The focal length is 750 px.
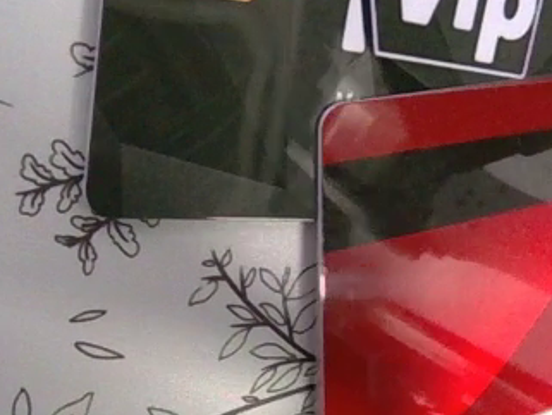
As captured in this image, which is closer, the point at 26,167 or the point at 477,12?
the point at 26,167

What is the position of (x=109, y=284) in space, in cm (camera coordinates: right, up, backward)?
(-1.8, -0.8, -7.9)

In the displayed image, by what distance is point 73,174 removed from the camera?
0.074 meters

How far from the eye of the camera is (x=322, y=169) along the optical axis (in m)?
0.088

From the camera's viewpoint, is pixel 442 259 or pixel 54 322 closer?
pixel 54 322

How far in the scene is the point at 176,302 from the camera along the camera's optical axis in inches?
3.29

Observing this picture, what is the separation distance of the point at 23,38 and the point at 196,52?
0.017m

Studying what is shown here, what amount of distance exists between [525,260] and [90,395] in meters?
0.064

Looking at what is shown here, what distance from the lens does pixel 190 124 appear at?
0.255 ft

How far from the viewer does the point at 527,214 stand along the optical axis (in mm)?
106

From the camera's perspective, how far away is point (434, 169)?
0.096 meters

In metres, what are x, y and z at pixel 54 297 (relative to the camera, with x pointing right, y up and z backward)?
(-0.023, -0.009, -0.076)

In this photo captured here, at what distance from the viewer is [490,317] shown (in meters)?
0.108

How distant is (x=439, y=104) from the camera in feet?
0.307

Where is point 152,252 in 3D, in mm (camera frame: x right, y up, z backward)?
(-13, -5, -80)

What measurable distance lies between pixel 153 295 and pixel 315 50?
3.2 cm

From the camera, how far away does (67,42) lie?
2.78 inches

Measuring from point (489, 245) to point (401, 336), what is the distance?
0.018m

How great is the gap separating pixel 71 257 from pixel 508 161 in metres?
0.060
